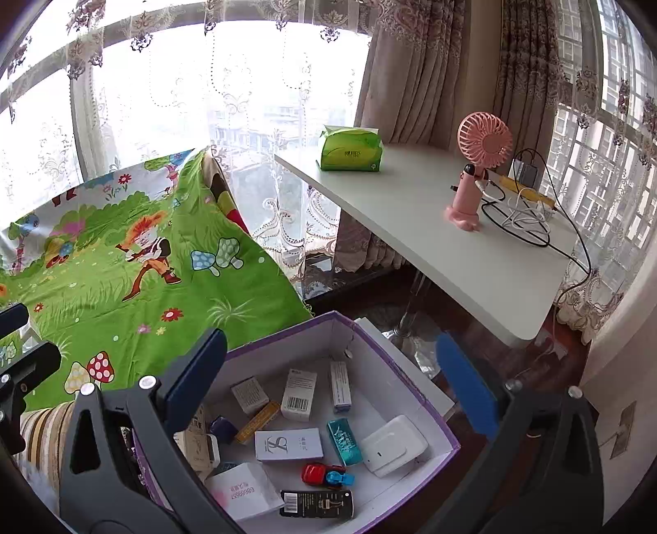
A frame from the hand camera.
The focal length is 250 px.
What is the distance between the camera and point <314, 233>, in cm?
Point <314, 233> sits about 107.9 cm away.
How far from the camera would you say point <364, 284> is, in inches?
About 48.1 in from the camera.
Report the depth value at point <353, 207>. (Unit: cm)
That's 38.7 cm.
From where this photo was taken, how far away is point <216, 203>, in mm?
408 mm or so.
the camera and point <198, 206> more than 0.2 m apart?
yes
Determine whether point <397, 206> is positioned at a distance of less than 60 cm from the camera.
yes
